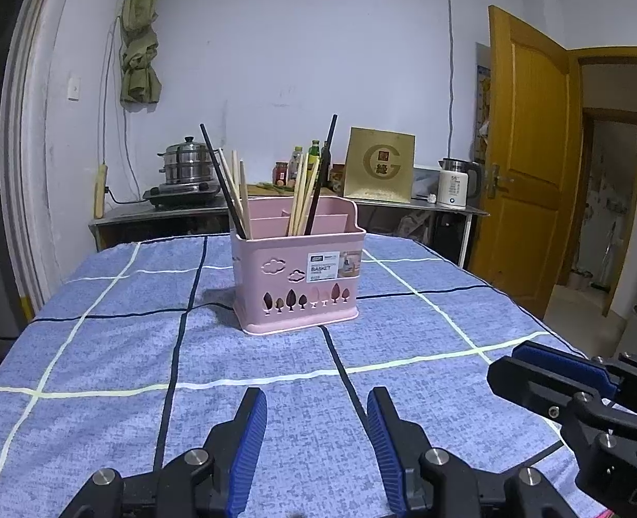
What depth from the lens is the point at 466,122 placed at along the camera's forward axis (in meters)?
1.711

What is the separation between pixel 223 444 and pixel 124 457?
17.0cm

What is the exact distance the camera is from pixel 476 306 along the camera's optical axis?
0.434m

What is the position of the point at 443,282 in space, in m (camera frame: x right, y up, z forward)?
(0.214, -0.035, 0.519)

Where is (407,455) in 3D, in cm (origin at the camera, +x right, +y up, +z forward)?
(2.4, -5.2, 7.1)

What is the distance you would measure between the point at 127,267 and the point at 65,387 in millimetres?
337

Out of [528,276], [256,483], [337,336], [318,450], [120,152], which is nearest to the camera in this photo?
[256,483]

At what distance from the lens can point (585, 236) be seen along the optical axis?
104.88 inches

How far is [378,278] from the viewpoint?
52.6 centimetres

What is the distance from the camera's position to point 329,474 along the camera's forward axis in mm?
179

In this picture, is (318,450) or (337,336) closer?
(318,450)

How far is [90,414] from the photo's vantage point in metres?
0.199

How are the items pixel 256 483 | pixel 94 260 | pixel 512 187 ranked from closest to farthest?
pixel 256 483
pixel 94 260
pixel 512 187

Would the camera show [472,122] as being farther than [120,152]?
Yes

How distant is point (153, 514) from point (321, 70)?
186.1cm

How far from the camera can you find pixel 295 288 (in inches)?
13.80

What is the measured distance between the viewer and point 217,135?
5.196 ft

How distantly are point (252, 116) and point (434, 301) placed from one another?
150.4 cm

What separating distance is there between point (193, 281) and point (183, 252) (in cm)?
15.4

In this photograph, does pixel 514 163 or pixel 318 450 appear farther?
pixel 514 163

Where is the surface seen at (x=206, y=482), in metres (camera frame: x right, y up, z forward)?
(-0.029, -0.056, 0.063)

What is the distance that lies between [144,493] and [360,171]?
135.5 centimetres

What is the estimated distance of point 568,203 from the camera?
1594mm
